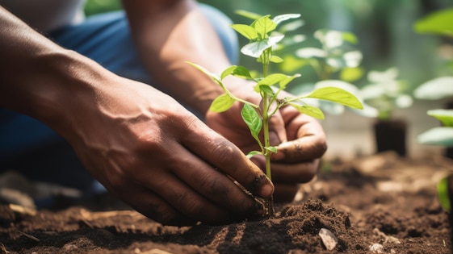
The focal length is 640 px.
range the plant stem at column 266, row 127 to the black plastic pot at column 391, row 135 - 27 inches
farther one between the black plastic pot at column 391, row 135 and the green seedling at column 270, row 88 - the black plastic pot
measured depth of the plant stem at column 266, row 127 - 25 inches
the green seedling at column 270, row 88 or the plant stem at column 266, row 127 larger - the green seedling
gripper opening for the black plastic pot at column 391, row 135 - 3 inches
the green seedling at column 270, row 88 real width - 5 inches
